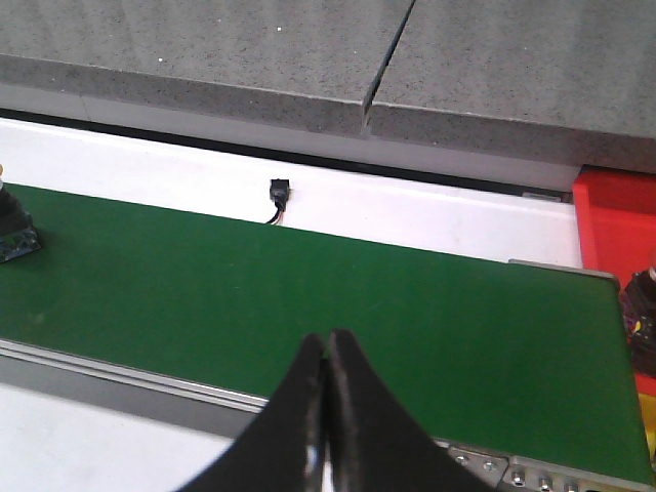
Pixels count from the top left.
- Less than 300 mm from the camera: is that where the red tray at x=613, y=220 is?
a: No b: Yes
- a
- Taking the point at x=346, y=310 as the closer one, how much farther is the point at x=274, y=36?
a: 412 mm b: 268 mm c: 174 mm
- b
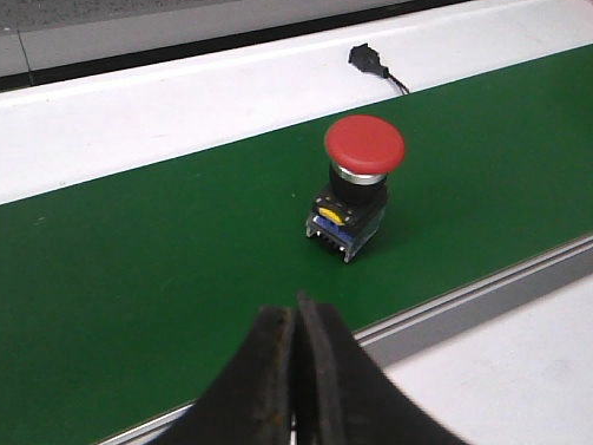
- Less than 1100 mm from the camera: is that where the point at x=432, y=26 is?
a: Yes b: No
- a
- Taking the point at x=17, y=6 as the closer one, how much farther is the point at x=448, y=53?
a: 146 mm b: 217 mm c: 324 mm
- a
